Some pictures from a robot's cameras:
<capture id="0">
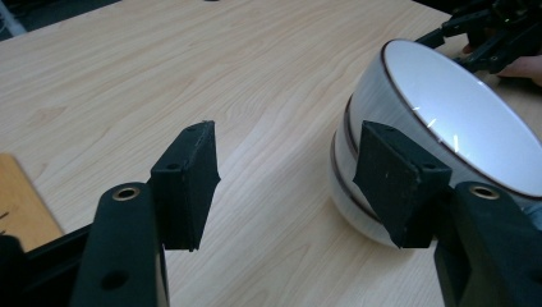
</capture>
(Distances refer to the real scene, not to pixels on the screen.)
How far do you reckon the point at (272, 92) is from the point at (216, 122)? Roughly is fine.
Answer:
Straight line: 80 millimetres.
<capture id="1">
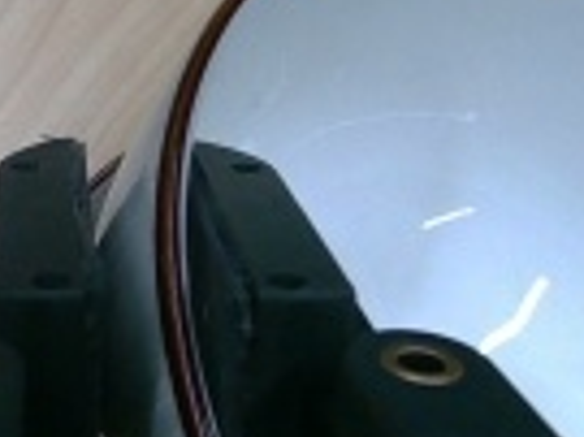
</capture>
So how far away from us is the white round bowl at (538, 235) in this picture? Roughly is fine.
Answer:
Approximately 194 millimetres.
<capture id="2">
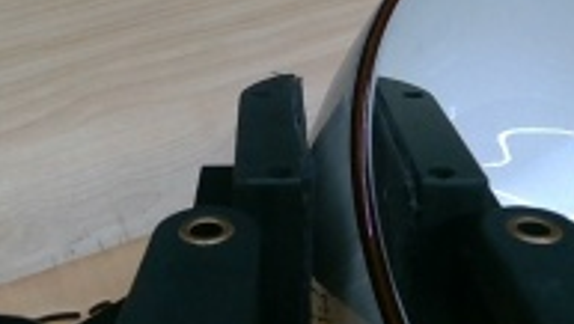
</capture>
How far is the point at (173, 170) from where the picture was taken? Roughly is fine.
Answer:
307 millimetres from the camera.
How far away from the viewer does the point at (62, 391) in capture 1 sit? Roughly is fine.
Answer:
The depth is 82 millimetres.
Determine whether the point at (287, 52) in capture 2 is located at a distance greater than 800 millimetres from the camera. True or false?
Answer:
false
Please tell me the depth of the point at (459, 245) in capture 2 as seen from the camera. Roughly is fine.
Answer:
Roughly 81 millimetres.
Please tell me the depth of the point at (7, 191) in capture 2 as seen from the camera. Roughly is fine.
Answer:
Roughly 294 millimetres from the viewpoint.
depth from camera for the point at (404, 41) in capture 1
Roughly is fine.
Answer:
Its depth is about 171 millimetres.
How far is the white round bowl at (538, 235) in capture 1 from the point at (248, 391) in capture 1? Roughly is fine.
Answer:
120 millimetres or so.
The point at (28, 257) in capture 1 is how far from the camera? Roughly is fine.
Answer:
About 87 millimetres from the camera.
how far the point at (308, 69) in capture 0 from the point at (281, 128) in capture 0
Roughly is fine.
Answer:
It comes to 111 millimetres.
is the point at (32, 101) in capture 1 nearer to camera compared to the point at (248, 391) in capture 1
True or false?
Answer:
false
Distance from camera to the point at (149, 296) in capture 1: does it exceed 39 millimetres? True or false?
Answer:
true
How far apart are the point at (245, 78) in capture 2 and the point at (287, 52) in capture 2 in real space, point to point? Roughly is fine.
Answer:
28 millimetres or so.
